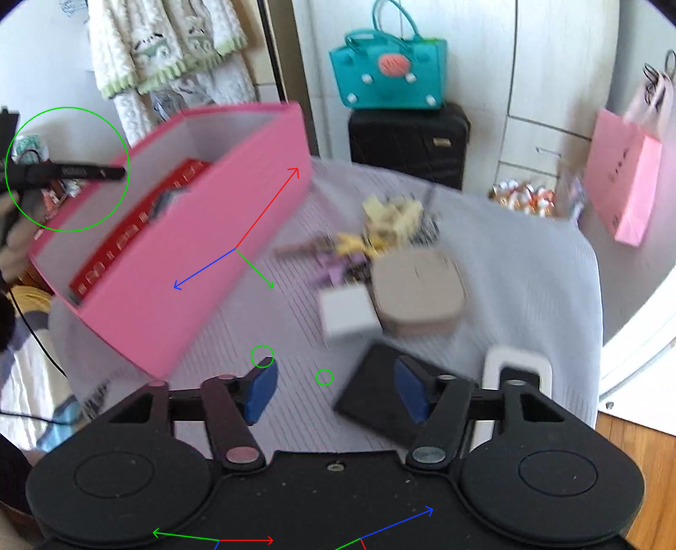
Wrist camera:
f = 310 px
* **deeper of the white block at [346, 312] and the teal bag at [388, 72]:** the teal bag
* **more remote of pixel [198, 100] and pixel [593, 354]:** pixel [198, 100]
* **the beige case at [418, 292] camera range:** 23.8 centimetres
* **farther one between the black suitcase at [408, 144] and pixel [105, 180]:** the black suitcase at [408, 144]
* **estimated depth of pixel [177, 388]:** 24.0 centimetres
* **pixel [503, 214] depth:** 31.0 centimetres
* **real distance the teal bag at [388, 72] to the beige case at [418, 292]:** 74.0 centimetres
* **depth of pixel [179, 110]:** 129.5 centimetres
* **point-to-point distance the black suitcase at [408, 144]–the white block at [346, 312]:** 75.6 centimetres
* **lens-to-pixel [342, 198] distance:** 35.1 centimetres
